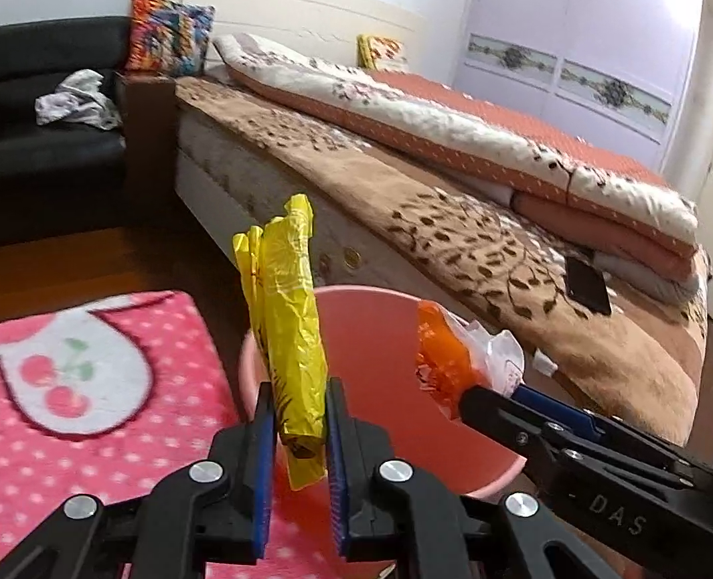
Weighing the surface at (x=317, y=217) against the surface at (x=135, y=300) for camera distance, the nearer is the surface at (x=135, y=300).
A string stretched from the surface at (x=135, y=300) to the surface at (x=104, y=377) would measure 3.3 inches.
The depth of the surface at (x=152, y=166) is 49.7 inches.
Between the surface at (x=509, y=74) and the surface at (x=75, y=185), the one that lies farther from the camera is the surface at (x=509, y=74).
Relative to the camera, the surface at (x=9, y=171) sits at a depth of 36.1 inches.
